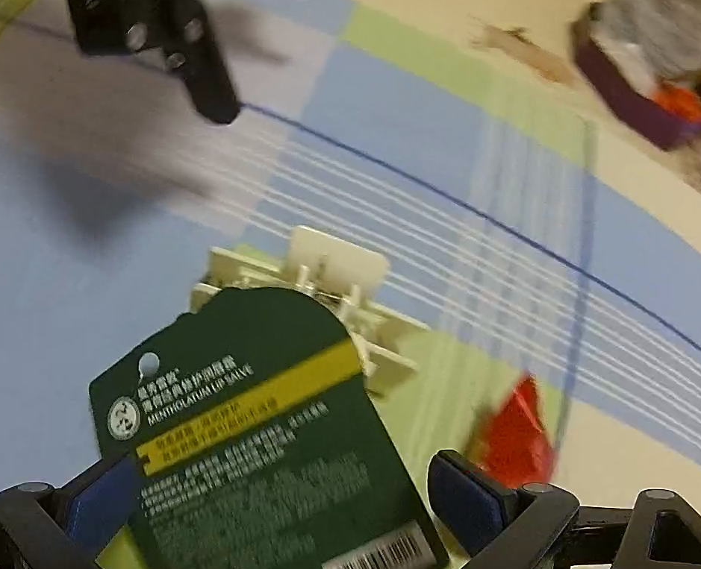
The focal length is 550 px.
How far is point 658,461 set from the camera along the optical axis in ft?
0.802

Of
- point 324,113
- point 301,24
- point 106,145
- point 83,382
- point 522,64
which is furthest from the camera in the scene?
point 522,64

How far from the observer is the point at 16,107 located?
0.670 ft

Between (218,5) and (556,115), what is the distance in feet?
0.678

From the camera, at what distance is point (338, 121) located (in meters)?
0.255

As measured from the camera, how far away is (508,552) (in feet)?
0.236

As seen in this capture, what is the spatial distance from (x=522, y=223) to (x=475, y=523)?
0.632 feet

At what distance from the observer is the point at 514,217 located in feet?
0.885

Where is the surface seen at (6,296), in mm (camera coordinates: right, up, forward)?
(-122, -3, 173)

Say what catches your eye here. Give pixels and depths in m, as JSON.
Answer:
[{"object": "dark green lip-salve card", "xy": [270, 441], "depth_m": 0.147}]

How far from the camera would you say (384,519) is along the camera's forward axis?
14.3 centimetres

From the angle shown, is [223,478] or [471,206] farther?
[471,206]

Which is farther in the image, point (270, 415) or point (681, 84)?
point (681, 84)

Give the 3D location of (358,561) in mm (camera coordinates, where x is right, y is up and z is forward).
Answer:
(4, -75, 140)

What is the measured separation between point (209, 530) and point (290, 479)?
0.028m

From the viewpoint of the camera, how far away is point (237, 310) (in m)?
0.158

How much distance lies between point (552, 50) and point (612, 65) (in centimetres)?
10.8

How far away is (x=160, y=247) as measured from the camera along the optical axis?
0.201 metres
